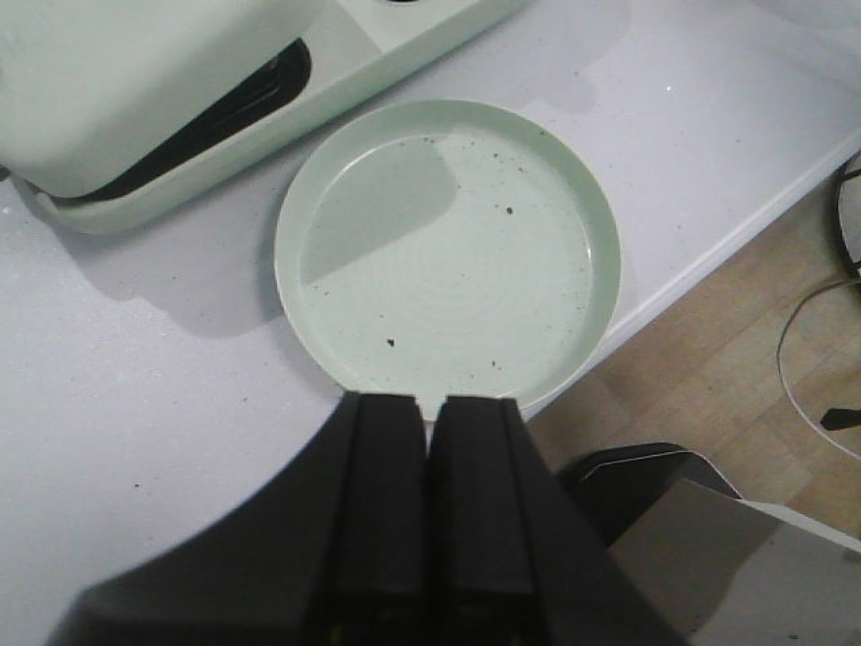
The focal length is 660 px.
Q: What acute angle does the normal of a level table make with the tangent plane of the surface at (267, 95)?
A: approx. 85°
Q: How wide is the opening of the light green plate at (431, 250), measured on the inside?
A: approx. 170 mm
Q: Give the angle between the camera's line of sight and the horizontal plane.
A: approx. 73°
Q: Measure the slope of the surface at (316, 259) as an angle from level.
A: approx. 2°
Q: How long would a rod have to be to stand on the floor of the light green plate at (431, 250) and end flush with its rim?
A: approx. 15 mm
